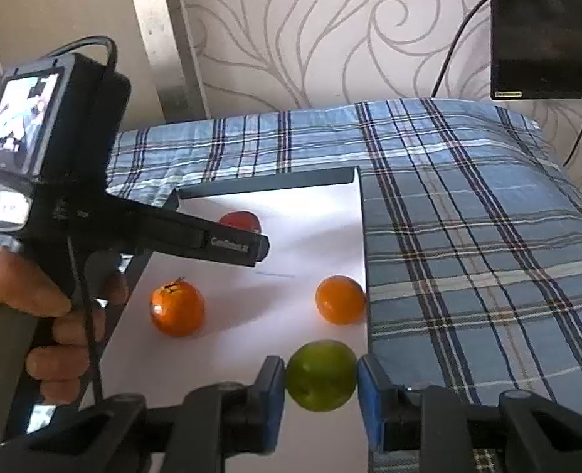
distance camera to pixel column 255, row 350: 0.296 meters.
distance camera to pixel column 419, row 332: 0.283 meters.
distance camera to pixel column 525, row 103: 0.685 meters.
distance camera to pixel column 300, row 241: 0.384 meters.
